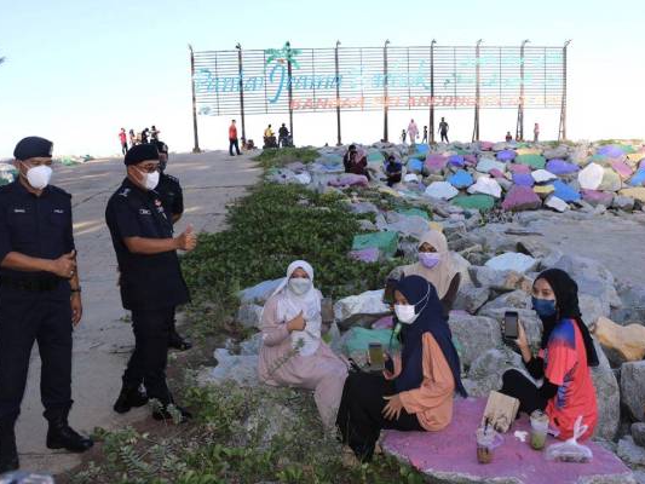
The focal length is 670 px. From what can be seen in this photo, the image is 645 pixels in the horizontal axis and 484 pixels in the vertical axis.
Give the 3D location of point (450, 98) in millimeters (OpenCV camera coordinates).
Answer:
(6013, -6720, 31099)

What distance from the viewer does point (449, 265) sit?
5.53 metres

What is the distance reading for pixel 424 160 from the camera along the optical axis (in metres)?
22.2

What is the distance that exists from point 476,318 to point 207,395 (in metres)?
2.33

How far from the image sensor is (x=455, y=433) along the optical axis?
13.0ft

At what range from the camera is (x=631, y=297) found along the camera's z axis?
7.39 metres

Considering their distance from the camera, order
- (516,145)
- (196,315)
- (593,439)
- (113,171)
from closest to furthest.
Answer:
(593,439), (196,315), (113,171), (516,145)

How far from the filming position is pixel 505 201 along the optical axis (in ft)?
59.4

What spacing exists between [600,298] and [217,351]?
3938mm

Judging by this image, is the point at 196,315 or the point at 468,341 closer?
the point at 468,341

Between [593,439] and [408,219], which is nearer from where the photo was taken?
[593,439]

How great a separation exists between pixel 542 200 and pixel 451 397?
16103mm

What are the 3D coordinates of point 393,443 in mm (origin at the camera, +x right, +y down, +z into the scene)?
(420, 1184, 3906)

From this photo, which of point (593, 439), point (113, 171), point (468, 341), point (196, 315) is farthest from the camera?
point (113, 171)

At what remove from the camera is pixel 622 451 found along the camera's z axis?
14.0 ft

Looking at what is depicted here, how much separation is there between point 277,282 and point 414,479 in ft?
11.7

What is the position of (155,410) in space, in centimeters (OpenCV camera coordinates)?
(-110, 111, 441)

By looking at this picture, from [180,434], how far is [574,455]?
2.34m

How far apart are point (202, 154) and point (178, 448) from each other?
24690 millimetres

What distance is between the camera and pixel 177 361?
5.54 meters

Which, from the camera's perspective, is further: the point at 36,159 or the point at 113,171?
the point at 113,171

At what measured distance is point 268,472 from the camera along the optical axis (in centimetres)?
373

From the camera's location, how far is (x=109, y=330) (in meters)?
6.46
